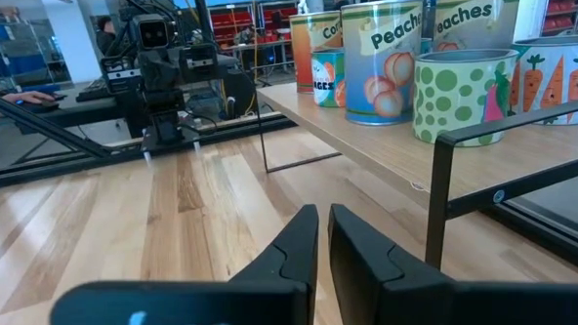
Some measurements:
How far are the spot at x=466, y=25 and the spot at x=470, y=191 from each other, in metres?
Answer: Approx. 0.181 m.
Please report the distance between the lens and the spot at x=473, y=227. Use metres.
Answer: Approx. 0.356 m.
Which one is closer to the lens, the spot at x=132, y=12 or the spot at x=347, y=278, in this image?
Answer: The spot at x=347, y=278.
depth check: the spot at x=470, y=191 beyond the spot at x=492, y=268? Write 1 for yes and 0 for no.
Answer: 0
